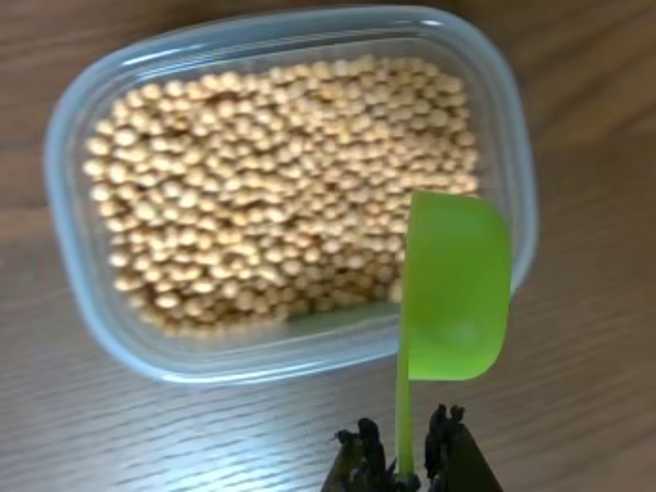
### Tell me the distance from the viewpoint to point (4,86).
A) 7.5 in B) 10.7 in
B) 10.7 in

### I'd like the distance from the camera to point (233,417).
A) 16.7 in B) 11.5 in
B) 11.5 in

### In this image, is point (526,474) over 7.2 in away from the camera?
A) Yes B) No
A) Yes

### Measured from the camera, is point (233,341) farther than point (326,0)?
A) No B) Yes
A) No

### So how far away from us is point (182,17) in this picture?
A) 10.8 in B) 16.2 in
A) 10.8 in

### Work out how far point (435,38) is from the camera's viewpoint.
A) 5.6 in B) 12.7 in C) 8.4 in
C) 8.4 in

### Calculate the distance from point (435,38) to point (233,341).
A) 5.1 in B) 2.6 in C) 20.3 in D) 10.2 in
A) 5.1 in

